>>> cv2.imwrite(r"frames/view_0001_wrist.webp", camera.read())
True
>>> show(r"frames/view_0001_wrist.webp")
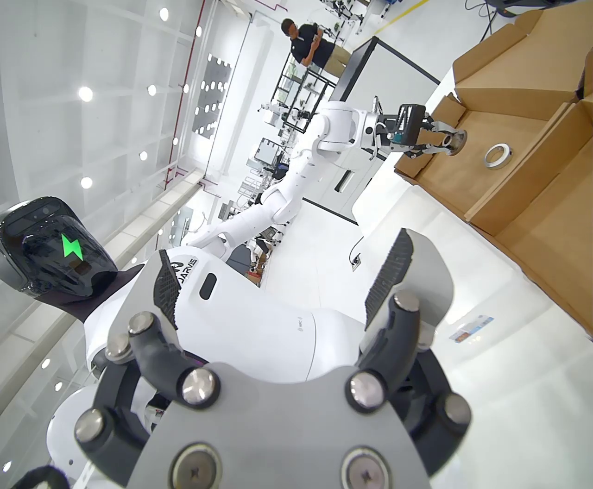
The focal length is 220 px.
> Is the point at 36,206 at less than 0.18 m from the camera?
no
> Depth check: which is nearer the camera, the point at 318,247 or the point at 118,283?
point at 118,283
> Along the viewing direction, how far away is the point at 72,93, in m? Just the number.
3.56
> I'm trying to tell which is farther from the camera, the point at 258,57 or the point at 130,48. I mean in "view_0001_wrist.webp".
point at 258,57
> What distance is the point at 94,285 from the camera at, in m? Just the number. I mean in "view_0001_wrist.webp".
0.45
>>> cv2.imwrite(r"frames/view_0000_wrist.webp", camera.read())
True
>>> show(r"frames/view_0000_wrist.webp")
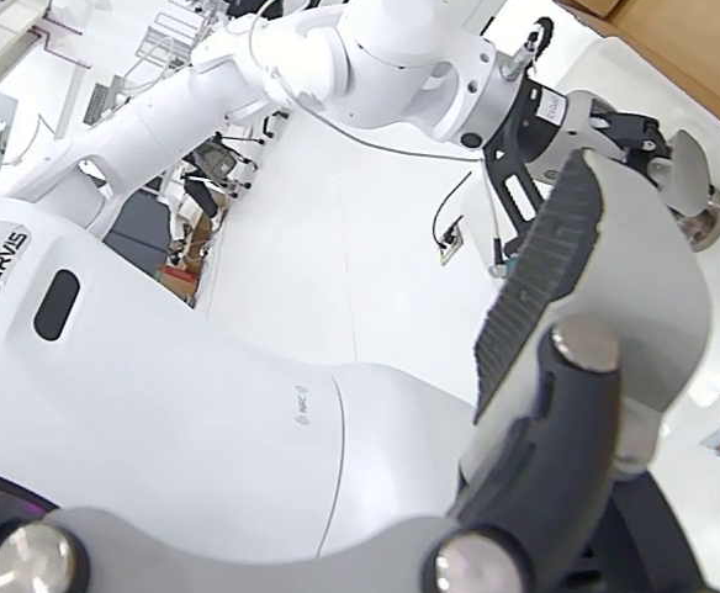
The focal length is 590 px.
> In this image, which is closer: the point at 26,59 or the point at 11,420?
point at 11,420
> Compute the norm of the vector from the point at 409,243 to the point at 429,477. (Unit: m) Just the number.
2.14
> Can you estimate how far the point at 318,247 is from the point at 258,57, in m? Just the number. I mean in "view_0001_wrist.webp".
5.68
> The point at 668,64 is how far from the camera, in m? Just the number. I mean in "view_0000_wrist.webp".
0.51
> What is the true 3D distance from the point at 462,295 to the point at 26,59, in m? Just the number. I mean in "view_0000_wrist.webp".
6.06
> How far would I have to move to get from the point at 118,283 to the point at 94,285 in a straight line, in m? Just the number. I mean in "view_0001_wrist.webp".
0.04
